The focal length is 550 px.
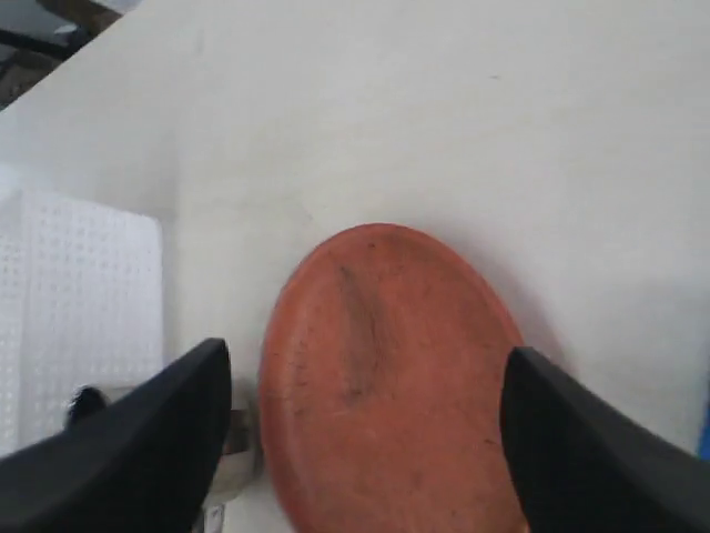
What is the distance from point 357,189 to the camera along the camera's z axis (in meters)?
0.263

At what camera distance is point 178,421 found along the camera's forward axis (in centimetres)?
8.8

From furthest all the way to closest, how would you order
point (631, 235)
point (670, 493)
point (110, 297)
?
1. point (110, 297)
2. point (631, 235)
3. point (670, 493)

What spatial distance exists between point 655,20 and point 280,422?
225 mm

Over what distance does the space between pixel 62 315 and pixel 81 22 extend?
101.14 inches

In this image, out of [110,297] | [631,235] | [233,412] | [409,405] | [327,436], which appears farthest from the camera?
[110,297]

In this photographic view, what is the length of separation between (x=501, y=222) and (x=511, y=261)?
0.015 metres

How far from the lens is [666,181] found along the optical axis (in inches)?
6.74

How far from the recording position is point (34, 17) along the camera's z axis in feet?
7.770

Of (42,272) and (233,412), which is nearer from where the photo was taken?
(233,412)

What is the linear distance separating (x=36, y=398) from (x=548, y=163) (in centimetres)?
30.0

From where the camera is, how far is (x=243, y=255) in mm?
323

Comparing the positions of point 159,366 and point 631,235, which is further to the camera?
point 159,366

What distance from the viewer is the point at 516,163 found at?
0.206 metres

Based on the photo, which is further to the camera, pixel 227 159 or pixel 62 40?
pixel 62 40

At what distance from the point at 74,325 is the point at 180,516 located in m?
0.279

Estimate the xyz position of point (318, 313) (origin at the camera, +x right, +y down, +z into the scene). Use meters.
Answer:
(-0.017, 0.034, 0.264)

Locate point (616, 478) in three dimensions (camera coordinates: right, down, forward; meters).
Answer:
(0.034, 0.030, 0.072)

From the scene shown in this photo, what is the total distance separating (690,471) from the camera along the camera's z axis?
0.072 m

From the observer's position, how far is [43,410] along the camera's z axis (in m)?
0.318

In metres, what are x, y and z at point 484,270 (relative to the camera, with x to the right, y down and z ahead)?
(0.050, 0.010, 0.212)

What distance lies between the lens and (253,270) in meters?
0.316

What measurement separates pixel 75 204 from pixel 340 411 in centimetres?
22.6
